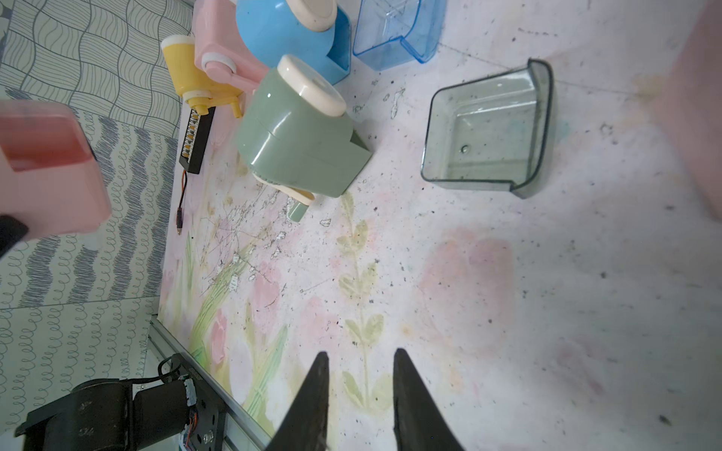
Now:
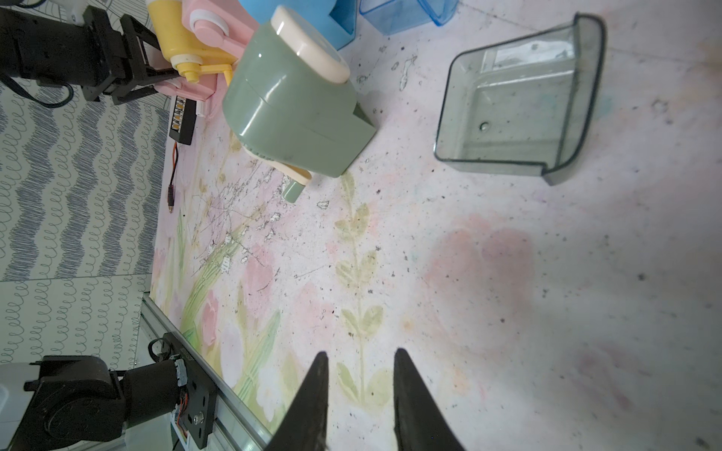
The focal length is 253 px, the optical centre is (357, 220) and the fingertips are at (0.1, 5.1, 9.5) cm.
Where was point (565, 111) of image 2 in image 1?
[531, 134]
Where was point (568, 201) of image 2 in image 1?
[539, 212]
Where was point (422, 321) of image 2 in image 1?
[419, 326]
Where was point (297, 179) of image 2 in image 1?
[301, 200]
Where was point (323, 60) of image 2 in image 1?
[322, 98]
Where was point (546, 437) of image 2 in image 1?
[534, 427]
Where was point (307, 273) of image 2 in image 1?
[312, 287]
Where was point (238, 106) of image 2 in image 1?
[249, 139]
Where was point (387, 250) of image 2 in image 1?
[385, 262]
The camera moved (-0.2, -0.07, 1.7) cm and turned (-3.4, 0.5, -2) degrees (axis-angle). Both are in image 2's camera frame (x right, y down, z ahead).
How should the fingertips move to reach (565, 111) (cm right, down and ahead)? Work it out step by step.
Match in image 1: (531, 134)
Lens distortion: small
Without the rotation = (531, 134) rotated by (3.4, -0.5, 2) degrees = (535, 124)
Shift in x = 535 − 565 = -30 px
Pixels from centre = 535 − 357 = 178 px
Depth = (focal length × move right − pixels from centre × move ahead) ÷ shift = (253 × (-0.2) − 178 × 1.7) ÷ (-30) = (-50.6 − 302.6) ÷ (-30) = -353.2 ÷ (-30) = 11.8 cm
Right of the camera ≈ 9.7 cm
Down from the camera ≈ -4.8 cm
Offset = (right, down, depth) − fingertips = (9.7, -4.8, 11.8) − (0.1, 5.1, 9.5) = (9.6, -9.9, 2.3) cm
If I closed now, would that point be between the fingertips? no
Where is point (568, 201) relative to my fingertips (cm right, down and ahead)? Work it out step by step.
Match in image 1: (539, 212)
Lens distortion: small
Without the rotation = (539, 212) rotated by (3.4, -0.5, 2) degrees = (537, 203)
Shift in x = 537 − 568 = -31 px
Pixels from centre = 537 − 357 = 180 px
Depth = (focal length × move right − pixels from centre × move ahead) ÷ shift = (253 × (-0.2) − 180 × 1.7) ÷ (-31) = (-50.6 − 306) ÷ (-31) = -356.6 ÷ (-31) = 11.5 cm
Right of the camera = (x − centre x) × depth ÷ focal length = (568 − 357) × 11.5 ÷ 253 = 9.6 cm
Down from the camera = (y − centre y) × depth ÷ focal length = (201 − 220) × 11.5 ÷ 253 = -0.9 cm
Offset = (right, down, depth) − fingertips = (9.6, -0.9, 11.5) − (0.1, 5.1, 9.5) = (9.5, -6.0, 2.0) cm
If I closed now, would that point be between the fingertips? no
